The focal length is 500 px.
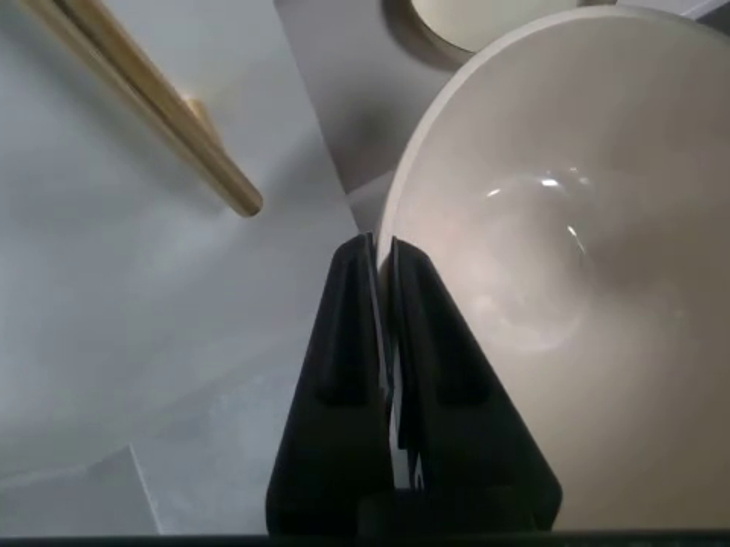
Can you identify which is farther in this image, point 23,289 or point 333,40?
point 333,40

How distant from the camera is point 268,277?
0.362m

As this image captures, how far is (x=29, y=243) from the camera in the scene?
189 millimetres

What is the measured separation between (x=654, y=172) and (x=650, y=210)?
1.2cm

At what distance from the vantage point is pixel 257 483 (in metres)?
0.716

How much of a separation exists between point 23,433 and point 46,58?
0.382 metres

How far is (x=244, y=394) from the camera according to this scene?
2.390 feet

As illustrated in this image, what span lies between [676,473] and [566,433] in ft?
0.099

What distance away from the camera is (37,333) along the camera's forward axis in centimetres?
25.6

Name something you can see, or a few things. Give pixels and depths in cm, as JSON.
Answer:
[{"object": "brass bar handle", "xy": [148, 105], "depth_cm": 12.3}]

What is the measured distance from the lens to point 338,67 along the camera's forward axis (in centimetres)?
36.2

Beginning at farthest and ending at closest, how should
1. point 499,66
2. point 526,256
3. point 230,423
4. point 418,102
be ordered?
point 230,423 → point 418,102 → point 526,256 → point 499,66

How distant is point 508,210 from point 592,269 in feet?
0.121

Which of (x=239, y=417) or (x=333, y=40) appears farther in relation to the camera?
(x=239, y=417)

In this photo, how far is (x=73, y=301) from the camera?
0.812 feet

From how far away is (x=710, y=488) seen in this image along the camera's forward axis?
0.134 m

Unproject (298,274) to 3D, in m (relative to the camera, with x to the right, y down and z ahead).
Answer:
(-0.052, 0.001, 0.391)

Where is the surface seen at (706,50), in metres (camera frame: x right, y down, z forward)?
(0.093, -0.061, 0.139)
